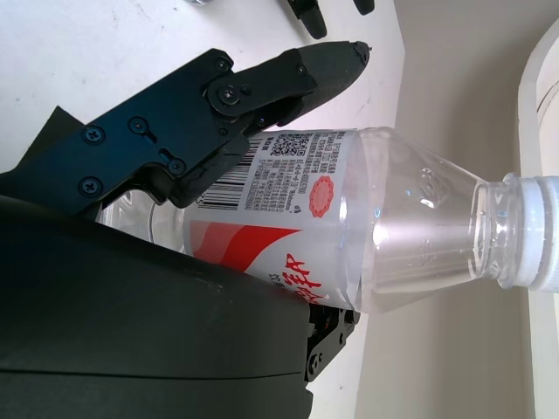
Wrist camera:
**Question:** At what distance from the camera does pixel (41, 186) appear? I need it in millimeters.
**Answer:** 64 millimeters

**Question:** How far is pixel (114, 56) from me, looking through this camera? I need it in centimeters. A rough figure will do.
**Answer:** 20 centimeters

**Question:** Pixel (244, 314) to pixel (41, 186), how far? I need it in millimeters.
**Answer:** 47 millimeters

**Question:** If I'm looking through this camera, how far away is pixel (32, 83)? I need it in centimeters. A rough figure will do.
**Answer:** 16 centimeters

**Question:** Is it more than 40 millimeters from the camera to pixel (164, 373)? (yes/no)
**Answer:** yes

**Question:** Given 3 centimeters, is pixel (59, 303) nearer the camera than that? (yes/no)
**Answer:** no

